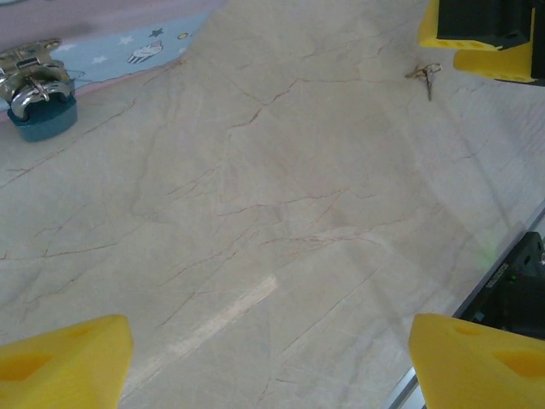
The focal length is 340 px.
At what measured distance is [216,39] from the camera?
0.662 feet

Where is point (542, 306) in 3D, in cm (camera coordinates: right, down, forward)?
(25.2, 9.3, 30.4)

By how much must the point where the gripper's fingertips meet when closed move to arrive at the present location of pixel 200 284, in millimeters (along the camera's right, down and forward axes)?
(-39, 9, 97)

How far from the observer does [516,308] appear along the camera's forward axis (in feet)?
1.051

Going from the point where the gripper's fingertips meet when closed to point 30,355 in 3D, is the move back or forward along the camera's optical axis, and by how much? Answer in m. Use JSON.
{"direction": "back", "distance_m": 0.023}

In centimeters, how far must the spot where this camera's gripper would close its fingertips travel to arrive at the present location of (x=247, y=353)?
12.4

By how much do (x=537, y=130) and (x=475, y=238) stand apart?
203 millimetres

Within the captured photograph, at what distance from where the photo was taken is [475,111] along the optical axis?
1.145 ft

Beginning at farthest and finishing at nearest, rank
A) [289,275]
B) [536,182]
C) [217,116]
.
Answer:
1. [536,182]
2. [289,275]
3. [217,116]

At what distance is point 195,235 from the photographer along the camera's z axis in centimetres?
19.0

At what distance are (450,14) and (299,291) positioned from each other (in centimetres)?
20.5

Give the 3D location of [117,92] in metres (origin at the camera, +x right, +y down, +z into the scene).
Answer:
(-0.078, -0.059, 0.172)

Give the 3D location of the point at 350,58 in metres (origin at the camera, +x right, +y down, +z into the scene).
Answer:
(0.064, -0.115, 0.259)

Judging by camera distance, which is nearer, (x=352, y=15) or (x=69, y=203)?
(x=69, y=203)

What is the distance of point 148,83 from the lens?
0.592ft

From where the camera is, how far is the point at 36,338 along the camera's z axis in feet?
0.247

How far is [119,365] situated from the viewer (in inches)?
3.41

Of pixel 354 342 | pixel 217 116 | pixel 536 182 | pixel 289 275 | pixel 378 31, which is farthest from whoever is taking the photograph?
pixel 536 182

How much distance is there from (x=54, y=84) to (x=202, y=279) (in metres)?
0.118

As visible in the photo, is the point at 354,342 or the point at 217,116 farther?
the point at 354,342

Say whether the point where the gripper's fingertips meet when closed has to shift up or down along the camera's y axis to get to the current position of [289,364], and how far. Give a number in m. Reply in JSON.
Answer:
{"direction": "down", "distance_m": 0.069}

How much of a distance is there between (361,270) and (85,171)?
0.644ft

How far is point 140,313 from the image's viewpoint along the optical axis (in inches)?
6.81

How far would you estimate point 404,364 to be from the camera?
0.275m

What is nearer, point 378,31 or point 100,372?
point 100,372

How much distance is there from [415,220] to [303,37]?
17.6cm

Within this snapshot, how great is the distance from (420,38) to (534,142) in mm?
289
